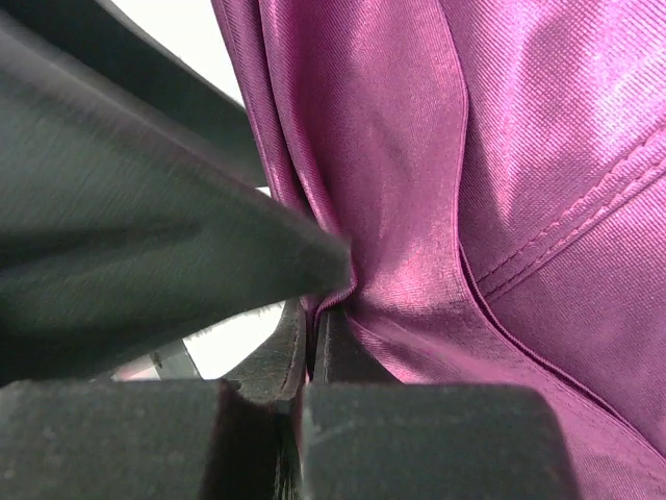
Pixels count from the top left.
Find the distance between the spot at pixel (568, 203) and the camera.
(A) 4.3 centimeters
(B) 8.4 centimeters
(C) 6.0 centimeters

(B) 8.4 centimeters

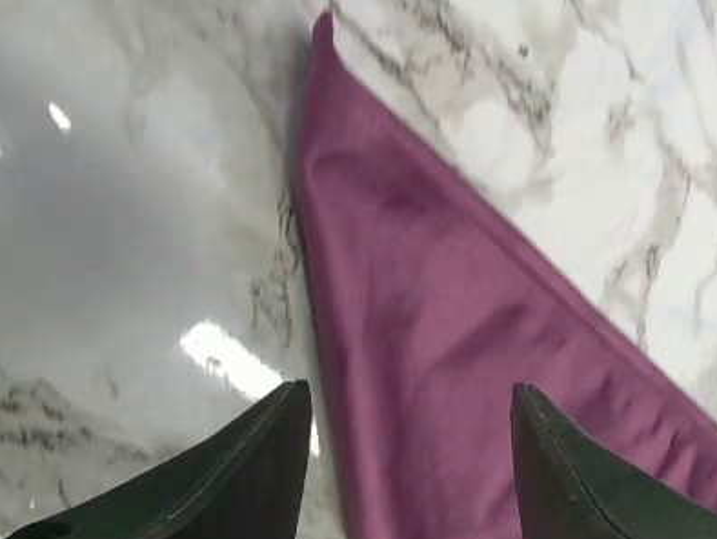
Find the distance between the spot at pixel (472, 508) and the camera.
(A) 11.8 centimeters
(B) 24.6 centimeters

(B) 24.6 centimeters

